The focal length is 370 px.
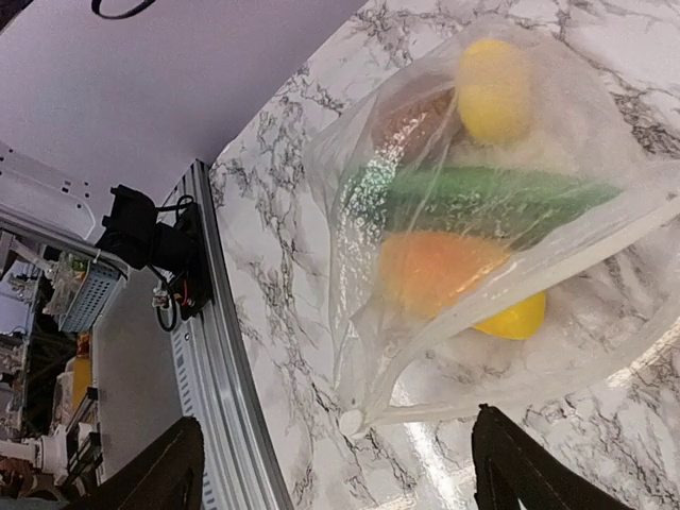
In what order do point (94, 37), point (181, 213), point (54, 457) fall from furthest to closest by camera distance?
point (54, 457) > point (181, 213) > point (94, 37)

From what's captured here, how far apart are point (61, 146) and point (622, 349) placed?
0.79 meters

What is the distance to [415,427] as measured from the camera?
231 millimetres

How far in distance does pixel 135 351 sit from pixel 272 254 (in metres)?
0.37

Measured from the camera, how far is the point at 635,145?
18.4 centimetres

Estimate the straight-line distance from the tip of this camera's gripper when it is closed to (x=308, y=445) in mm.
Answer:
220

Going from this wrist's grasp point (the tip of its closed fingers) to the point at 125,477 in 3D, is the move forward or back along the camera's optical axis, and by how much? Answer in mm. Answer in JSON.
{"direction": "back", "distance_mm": 34}

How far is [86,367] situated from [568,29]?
58.72 inches

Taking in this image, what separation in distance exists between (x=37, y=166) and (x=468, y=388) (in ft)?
1.62

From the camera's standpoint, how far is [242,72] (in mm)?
543

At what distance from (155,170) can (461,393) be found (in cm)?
64.0

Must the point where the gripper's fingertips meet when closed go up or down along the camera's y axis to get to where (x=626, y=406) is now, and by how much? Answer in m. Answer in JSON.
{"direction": "down", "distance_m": 0.036}

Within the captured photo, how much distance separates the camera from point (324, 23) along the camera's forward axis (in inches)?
20.19

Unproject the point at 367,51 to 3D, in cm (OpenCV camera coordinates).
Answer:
(4.5, -25.2, 41.3)

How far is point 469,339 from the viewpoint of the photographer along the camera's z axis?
230 millimetres

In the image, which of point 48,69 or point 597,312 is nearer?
point 597,312

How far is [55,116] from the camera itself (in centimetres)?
47.2

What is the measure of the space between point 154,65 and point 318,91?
0.910 feet

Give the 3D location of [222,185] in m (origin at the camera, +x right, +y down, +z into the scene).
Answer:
(-0.164, -0.101, 0.532)

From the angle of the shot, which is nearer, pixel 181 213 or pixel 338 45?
pixel 338 45

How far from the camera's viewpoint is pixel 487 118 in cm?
23.4

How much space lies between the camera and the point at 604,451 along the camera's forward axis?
0.15 meters

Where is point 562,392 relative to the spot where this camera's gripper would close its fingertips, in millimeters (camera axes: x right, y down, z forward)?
(137, 32, 84)

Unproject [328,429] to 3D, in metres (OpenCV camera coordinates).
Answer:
(-0.002, 0.144, 0.275)

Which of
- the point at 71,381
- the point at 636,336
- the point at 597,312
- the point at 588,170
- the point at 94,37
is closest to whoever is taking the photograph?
the point at 636,336

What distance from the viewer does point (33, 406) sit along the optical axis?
2.33m

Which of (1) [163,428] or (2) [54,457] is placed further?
(2) [54,457]
